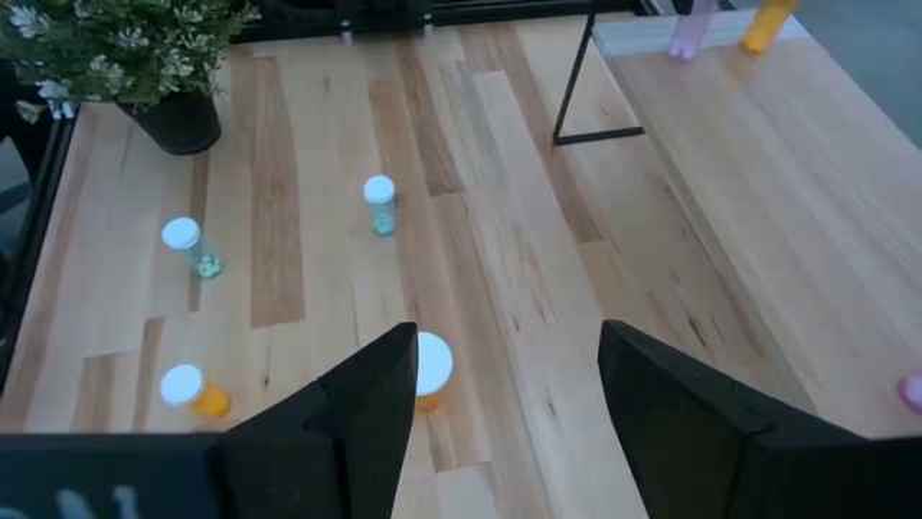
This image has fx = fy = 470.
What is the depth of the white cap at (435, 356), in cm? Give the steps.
Actual size ~ 4.1 cm
Opposite edges: (434, 393), (436, 335)
Size in pixels = sqrt((436 - 434)**2 + (393 - 335)**2) = 58 px
Depth = focal length * actual size / size in pixels = 470 * 4.1 / 58 = 33.2 cm
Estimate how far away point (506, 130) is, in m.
0.54
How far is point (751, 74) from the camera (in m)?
0.39
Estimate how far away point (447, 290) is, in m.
0.43
